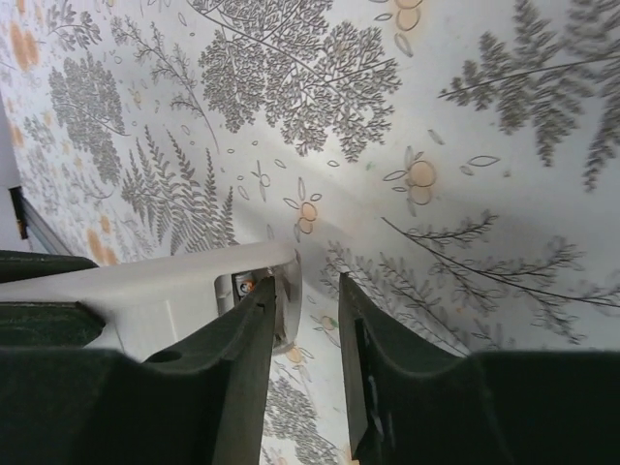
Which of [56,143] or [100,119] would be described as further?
[56,143]

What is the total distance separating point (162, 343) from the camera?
0.450 feet

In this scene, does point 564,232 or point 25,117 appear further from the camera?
point 25,117

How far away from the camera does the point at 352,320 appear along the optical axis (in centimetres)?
10.4

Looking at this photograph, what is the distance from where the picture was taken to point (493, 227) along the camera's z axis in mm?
127

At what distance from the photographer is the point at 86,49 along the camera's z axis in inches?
11.43

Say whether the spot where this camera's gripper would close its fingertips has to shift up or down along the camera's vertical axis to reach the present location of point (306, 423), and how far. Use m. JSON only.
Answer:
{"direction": "down", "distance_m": 0.097}

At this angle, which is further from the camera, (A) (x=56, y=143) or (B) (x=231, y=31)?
(A) (x=56, y=143)

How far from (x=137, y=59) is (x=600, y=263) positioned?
0.886 feet

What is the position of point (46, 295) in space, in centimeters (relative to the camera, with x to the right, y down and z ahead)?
(-8.2, 1.8, 11.7)

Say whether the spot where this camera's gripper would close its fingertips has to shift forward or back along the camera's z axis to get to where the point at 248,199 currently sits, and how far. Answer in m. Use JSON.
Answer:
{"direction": "forward", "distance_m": 0.061}

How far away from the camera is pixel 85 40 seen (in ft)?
0.941

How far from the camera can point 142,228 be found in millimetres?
315

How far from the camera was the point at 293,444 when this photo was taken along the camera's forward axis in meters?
0.253

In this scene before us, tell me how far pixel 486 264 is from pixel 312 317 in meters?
0.098

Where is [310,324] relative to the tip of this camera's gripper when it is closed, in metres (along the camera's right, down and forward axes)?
(0.001, 0.028, 0.056)

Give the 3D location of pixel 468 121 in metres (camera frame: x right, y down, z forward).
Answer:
(0.051, -0.037, 0.123)

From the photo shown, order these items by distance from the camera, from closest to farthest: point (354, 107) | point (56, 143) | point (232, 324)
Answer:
point (232, 324), point (354, 107), point (56, 143)

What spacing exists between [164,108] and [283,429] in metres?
0.226

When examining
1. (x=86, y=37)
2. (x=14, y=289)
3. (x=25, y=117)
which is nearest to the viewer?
(x=14, y=289)

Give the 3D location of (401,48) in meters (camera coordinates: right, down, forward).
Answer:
(0.031, -0.065, 0.130)

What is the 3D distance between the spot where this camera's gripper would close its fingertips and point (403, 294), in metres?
0.042

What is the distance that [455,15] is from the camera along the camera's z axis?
0.381 ft

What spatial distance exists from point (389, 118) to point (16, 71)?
1.556ft

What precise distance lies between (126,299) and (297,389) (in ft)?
0.462

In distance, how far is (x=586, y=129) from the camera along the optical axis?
10.3 cm

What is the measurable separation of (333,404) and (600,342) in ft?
0.451
